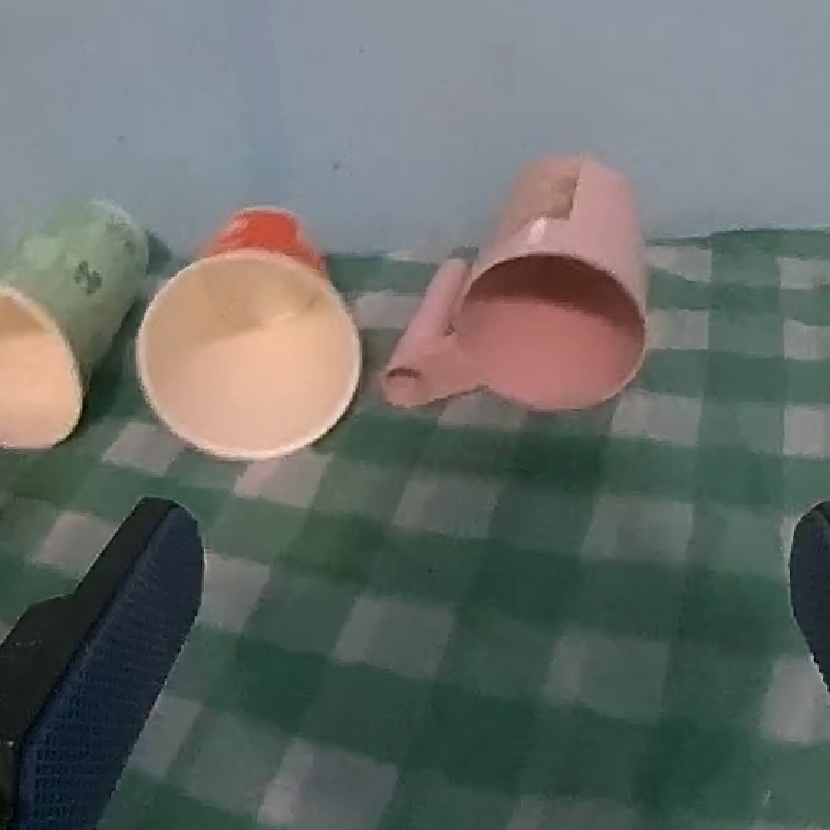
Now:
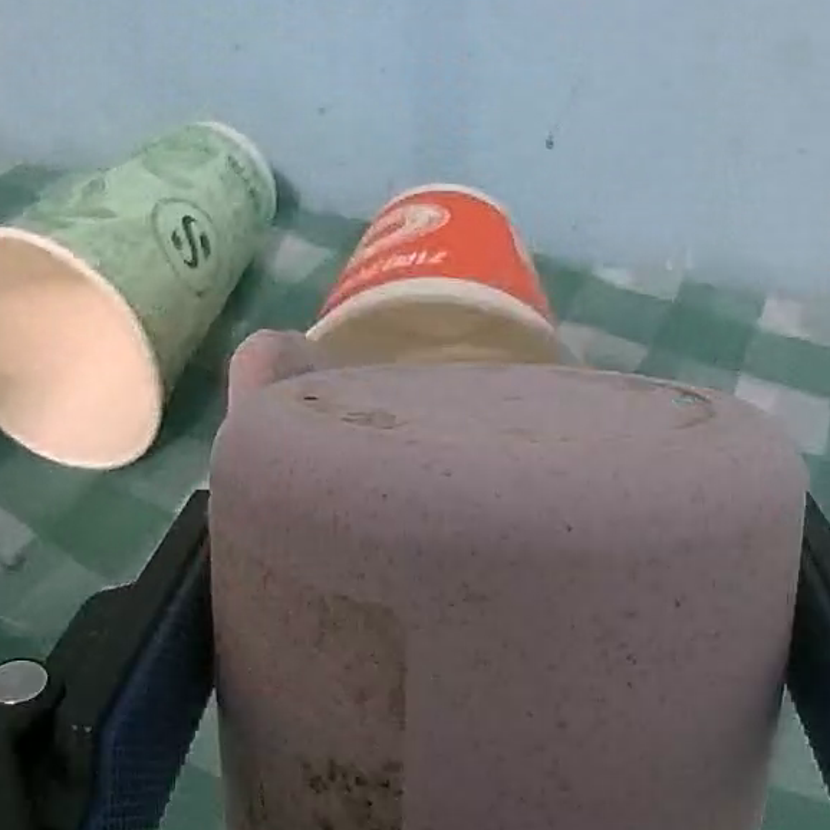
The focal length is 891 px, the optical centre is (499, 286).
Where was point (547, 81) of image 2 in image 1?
[323, 121]
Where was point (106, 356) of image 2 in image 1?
[43, 367]
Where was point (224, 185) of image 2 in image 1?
[106, 239]
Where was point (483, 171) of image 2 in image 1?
[292, 198]
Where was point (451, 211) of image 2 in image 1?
[250, 221]
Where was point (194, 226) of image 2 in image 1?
[88, 267]
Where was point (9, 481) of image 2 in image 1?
out of view
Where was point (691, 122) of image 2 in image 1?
[429, 128]
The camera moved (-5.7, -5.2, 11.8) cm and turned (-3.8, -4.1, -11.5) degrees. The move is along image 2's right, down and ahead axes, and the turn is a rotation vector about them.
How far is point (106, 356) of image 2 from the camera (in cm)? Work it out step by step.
Match in image 1: (43, 367)
Lens distortion: too large to triangulate
Depth ~ 28.5 cm
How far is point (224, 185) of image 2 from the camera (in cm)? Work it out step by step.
Match in image 1: (106, 239)
Lens distortion: too large to triangulate
Depth ~ 31.4 cm
